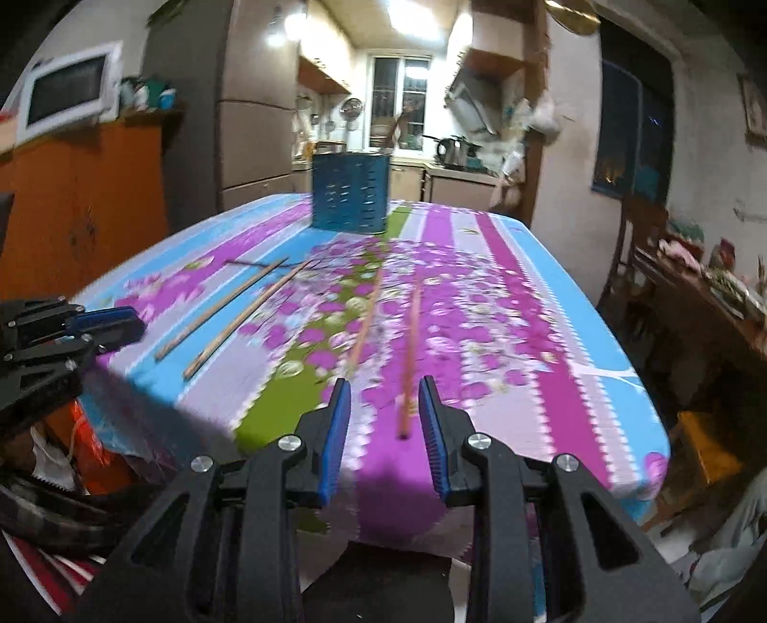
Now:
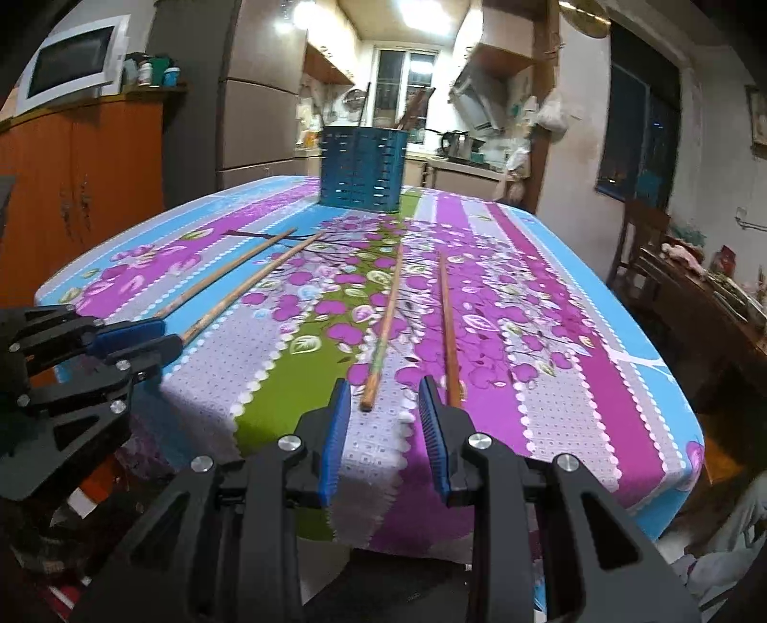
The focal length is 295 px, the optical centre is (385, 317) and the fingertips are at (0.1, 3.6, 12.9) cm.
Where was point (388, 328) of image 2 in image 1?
[358, 353]
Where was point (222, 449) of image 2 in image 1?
[225, 454]
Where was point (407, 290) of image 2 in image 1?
[381, 315]
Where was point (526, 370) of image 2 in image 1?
[479, 388]
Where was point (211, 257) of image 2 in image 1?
[213, 287]
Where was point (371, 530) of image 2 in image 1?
[359, 525]
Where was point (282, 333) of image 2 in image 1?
[272, 359]
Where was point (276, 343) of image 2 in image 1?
[267, 368]
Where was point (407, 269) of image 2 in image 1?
[384, 294]
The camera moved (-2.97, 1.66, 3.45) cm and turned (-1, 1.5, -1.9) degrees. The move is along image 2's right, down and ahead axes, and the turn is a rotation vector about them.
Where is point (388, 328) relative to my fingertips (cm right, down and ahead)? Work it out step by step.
In image 1: (358, 353)
Lens distortion: small
Without the rotation = (358, 353) rotated by (1, -1.5, 1.9) degrees = (349, 347)
Parallax in x = 349 - 388 = -39 px
Pixels from centre = 349 - 385 = -36 px
Depth = (focal length * move right - pixels from centre * move ahead) / parallax = (295 * (-2.97) - (-36) * 3.45) / (-39) = (-876.15 - (-124.2)) / (-39) = -751.95 / (-39) = 19.3 cm
Right of the camera = (x - centre x) * depth / focal length = (388 - 385) * 19.3 / 295 = 0.2 cm
Down from the camera = (y - centre y) * depth / focal length = (328 - 317) * 19.3 / 295 = 0.7 cm
Offset = (right, down, depth) - fingertips = (0.2, 0.7, 19.3) - (0.1, 3.6, 12.9) = (0.1, -2.9, 6.4) cm
Between the fingers? no
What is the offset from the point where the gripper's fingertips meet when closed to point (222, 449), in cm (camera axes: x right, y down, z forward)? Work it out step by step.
In image 1: (225, 454)
Lens distortion: too large to triangulate
Depth ~ 12.8 cm
Right of the camera ~ -8.7 cm
Down from the camera ~ 7.1 cm
Offset = (right, down, depth) - fingertips = (-8.7, 7.1, 12.8) - (0.1, 3.6, 12.9) = (-8.8, 3.5, -0.1) cm
Between the fingers? no
